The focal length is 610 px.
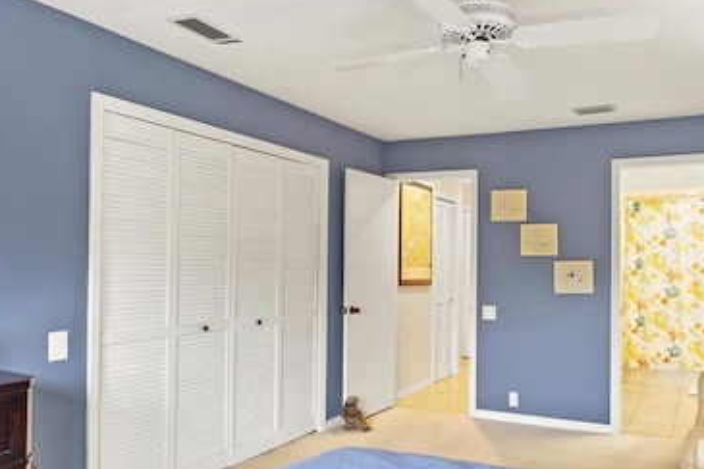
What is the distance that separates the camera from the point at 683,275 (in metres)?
6.72

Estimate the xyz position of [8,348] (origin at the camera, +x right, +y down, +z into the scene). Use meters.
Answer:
(-1.43, 0.49, 2.80)

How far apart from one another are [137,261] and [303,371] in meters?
1.64

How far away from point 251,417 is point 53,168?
6.45ft

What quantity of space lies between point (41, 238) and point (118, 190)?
46cm

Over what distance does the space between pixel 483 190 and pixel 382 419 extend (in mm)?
2112

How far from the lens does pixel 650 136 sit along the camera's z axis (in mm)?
4404

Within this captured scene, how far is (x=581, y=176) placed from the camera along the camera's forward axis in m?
4.68

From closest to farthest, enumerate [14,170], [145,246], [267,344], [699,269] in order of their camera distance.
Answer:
[14,170], [145,246], [267,344], [699,269]

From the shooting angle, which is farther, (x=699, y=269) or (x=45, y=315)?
(x=699, y=269)

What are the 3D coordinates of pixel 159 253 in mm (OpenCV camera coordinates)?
(-1019, 113, 3487)

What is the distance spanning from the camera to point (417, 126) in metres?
5.00

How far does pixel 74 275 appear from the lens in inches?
121

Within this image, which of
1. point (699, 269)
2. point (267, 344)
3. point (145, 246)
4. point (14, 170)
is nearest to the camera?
point (14, 170)

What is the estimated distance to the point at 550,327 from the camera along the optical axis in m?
4.73

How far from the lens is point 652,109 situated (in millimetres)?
4113

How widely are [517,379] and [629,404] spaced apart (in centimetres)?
125

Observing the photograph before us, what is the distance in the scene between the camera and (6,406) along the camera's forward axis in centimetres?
224

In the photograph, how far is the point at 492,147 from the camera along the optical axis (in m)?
5.12

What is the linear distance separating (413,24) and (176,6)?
3.45ft

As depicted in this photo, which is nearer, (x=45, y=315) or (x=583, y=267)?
(x=45, y=315)

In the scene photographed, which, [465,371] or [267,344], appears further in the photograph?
[465,371]

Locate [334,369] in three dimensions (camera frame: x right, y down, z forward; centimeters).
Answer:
(-12, 108, 485)
